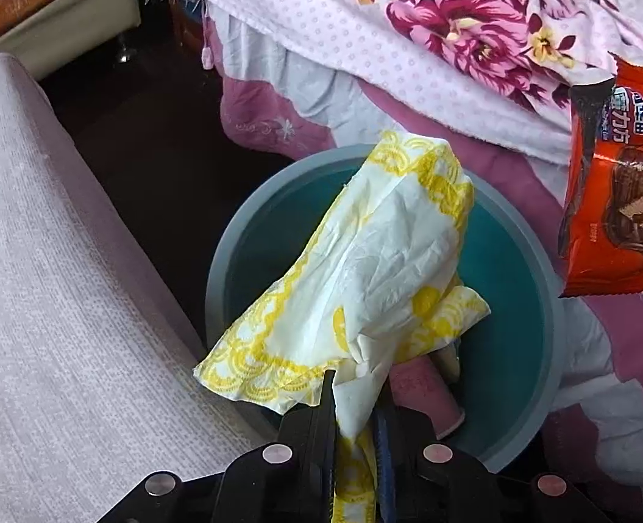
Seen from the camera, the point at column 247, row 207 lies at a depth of 226mm.
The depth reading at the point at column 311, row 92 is 421mm.
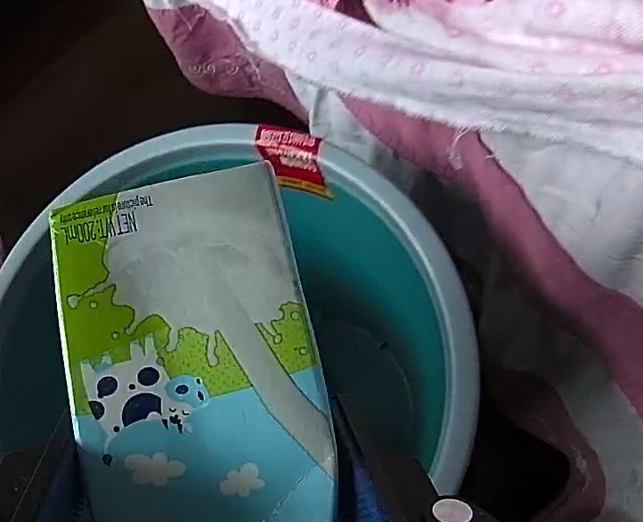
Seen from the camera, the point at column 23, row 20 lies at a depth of 1063mm.
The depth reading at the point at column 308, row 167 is 239mm.
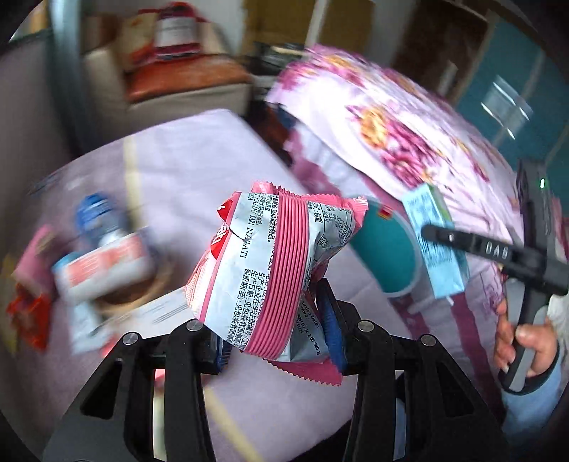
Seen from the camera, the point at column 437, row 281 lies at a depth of 183mm.
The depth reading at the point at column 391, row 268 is 486mm.
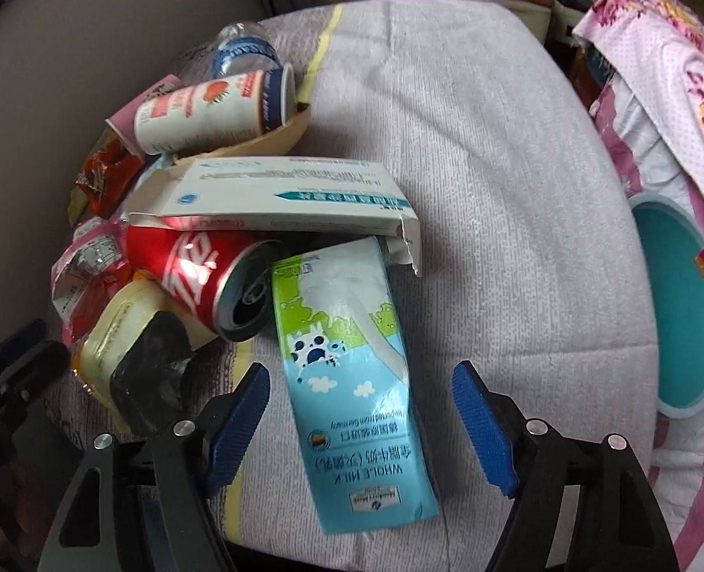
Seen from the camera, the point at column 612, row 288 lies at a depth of 133mm.
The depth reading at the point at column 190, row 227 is 116mm.
